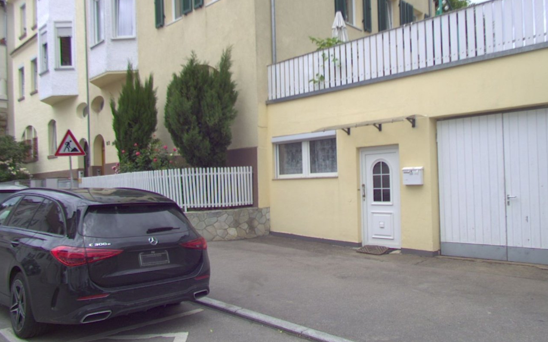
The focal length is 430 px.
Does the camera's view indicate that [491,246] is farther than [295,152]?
No

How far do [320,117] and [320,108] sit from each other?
18 centimetres

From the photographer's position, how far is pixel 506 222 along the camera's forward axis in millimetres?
6781

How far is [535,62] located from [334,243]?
492 cm

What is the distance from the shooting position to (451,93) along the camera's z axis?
23.8ft

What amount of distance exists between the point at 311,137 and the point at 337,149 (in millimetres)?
742

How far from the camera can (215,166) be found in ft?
32.9

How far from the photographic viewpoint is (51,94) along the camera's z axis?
18.2m

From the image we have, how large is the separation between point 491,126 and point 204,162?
602 centimetres

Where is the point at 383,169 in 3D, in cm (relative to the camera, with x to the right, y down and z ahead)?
(218, -4, 841)

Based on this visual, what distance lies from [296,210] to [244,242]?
54.2 inches

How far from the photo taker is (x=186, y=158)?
1147 centimetres

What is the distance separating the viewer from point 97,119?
16678mm

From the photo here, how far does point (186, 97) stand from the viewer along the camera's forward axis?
9.95m

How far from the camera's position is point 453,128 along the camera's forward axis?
7.41 meters

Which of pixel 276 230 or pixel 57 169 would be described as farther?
pixel 57 169

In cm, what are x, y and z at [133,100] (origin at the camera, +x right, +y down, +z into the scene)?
(-385, -189, 1216)

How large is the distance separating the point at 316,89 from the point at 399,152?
2.48 metres

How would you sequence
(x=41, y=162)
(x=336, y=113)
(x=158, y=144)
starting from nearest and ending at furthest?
(x=336, y=113) → (x=158, y=144) → (x=41, y=162)

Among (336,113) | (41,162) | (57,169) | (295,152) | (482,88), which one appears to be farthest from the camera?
(41,162)

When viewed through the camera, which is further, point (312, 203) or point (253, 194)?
point (253, 194)

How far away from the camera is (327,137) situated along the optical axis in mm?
9270

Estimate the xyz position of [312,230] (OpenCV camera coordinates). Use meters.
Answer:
(0.87, 1.28, 9.47)
